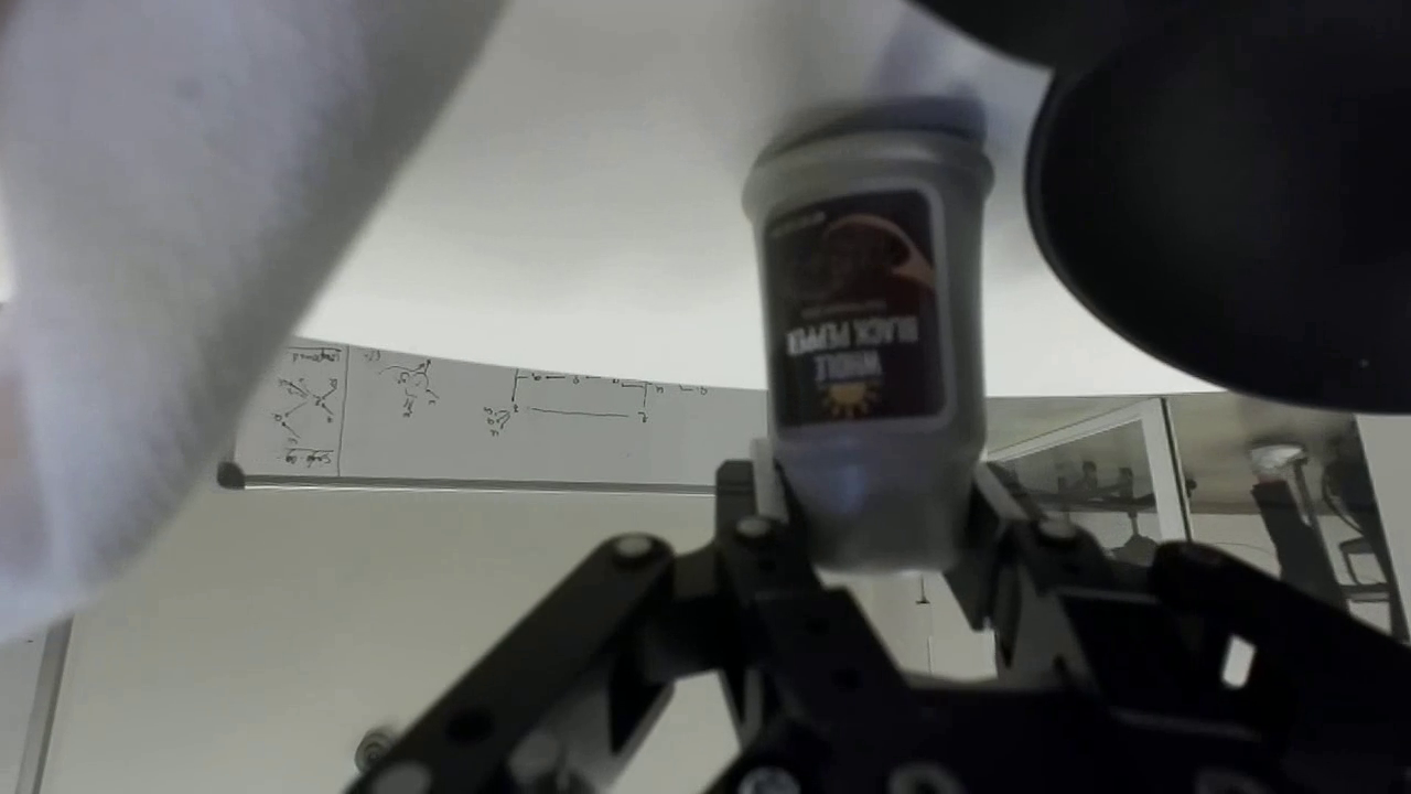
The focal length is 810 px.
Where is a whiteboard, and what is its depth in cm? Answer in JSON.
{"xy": [573, 447], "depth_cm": 137.8}
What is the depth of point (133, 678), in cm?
115.8
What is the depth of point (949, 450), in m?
0.134
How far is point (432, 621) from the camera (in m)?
1.266
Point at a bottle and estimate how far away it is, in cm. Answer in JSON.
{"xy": [871, 332], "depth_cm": 13.5}
